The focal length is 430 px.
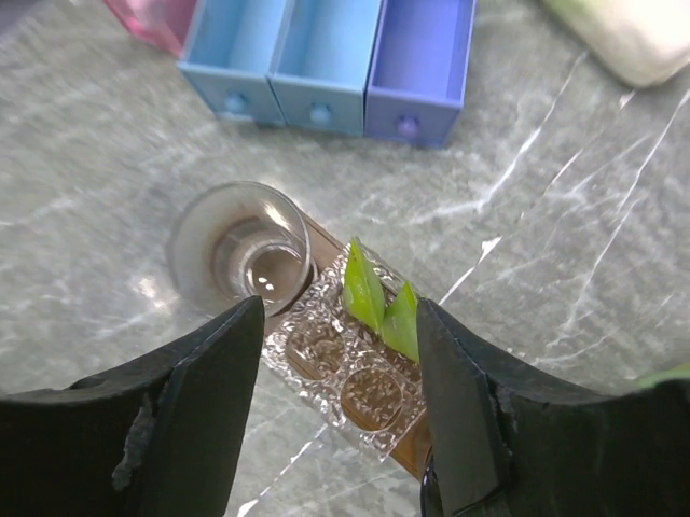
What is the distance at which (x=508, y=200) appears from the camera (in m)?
0.382

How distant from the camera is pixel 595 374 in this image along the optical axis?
352 mm

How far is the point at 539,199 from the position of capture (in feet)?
1.251

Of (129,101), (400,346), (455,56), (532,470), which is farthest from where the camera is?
(129,101)

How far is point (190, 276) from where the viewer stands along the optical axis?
25.4 cm

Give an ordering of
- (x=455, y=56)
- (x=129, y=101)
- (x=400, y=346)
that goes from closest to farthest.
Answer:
(x=400, y=346) < (x=455, y=56) < (x=129, y=101)

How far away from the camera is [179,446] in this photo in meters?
0.081

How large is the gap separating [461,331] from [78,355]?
0.381 metres

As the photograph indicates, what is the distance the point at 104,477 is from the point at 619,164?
44.4cm

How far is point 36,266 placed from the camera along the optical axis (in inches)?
15.23

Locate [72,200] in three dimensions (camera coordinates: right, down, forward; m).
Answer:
(-0.265, -0.052, 0.397)

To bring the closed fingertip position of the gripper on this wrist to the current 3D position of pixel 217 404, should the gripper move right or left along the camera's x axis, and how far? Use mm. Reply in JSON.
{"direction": "left", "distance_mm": 27}

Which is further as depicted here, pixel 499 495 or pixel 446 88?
pixel 446 88

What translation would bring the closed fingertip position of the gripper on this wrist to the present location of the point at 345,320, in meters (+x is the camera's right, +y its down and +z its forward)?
(0.001, 0.021, 0.111)

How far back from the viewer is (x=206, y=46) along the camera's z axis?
36.4 centimetres

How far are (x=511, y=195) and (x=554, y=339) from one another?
0.431 feet

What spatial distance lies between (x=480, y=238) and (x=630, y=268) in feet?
0.433

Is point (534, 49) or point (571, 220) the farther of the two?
point (534, 49)

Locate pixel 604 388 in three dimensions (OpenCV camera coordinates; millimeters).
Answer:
(209, 110, 349)

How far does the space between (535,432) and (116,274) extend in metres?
0.407

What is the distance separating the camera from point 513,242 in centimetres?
37.5

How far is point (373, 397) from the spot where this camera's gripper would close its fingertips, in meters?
0.123

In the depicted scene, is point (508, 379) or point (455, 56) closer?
point (508, 379)

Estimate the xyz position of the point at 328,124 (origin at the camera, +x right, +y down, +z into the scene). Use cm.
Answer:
(-2.2, -11.9, 38.4)

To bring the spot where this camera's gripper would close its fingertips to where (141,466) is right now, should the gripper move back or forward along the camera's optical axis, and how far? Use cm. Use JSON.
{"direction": "back", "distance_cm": 8.2}

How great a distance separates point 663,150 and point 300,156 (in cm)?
33.5

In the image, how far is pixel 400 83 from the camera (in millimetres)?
401
